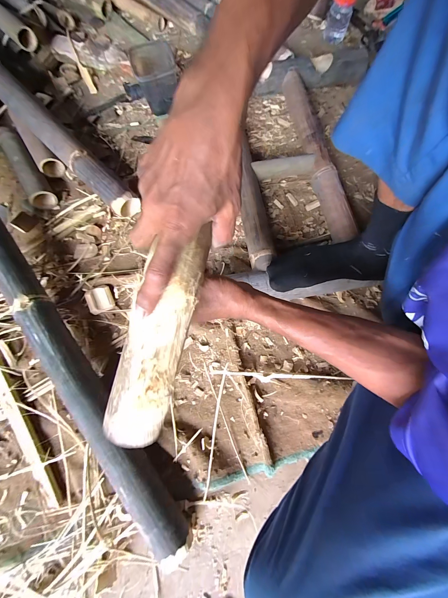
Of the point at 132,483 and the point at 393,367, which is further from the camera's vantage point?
the point at 132,483

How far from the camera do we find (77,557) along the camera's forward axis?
0.427 meters

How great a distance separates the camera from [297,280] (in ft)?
1.475

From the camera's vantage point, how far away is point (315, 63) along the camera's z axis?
2.156 ft

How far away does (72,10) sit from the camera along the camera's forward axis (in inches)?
31.96

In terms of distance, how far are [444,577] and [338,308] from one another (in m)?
0.403

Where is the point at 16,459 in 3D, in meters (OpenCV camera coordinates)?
(-0.382, 0.293, 0.488)

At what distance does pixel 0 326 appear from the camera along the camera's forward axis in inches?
20.59

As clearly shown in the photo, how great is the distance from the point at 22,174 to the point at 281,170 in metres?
0.630

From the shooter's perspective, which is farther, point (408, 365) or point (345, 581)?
point (408, 365)

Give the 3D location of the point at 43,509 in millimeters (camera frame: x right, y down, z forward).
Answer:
(-309, 359, 457)

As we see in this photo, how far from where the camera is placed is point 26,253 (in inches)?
22.71

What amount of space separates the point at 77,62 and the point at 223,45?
913 millimetres

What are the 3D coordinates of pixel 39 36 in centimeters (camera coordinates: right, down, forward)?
(-52.8, -76.0, 67.9)

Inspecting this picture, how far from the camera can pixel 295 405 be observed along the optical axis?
0.488 metres

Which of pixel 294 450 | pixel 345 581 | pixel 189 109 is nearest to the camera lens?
pixel 189 109

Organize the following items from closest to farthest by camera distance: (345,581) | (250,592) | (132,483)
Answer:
1. (345,581)
2. (250,592)
3. (132,483)

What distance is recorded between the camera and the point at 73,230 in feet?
1.978

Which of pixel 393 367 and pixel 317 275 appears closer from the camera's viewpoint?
pixel 393 367

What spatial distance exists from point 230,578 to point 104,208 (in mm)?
777

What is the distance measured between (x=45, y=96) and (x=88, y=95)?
4.66 inches

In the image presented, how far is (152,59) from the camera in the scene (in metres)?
0.624
